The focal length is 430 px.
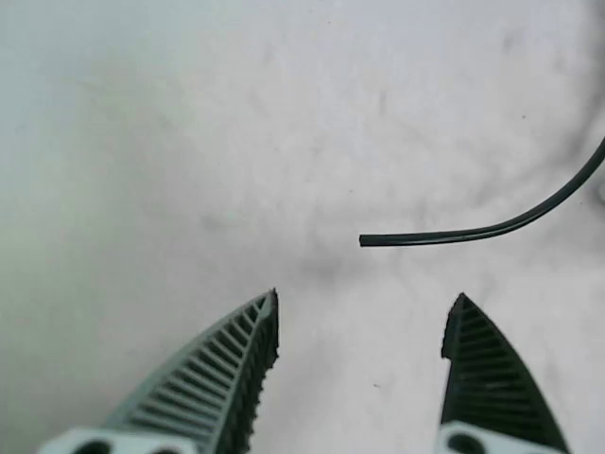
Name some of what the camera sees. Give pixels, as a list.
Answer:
- thin black loose cable (474, 233)

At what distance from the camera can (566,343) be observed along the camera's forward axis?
158mm

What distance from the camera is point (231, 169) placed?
0.559 feet

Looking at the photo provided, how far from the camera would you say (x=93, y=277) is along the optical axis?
0.17 metres

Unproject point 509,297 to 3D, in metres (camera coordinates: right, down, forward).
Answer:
(0.077, 0.027, 0.161)

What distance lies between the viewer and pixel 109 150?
177 millimetres

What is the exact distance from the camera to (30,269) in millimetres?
172

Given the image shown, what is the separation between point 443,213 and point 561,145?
2.17 inches

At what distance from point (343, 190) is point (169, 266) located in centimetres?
7.4

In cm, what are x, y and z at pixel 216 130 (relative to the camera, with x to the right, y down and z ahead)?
(-3.5, -3.9, 17.3)

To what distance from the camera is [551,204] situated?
0.15m

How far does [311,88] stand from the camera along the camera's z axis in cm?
17.3

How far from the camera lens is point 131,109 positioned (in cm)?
17.9

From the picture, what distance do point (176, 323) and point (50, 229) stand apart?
0.216 feet

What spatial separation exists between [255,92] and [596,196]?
0.451ft
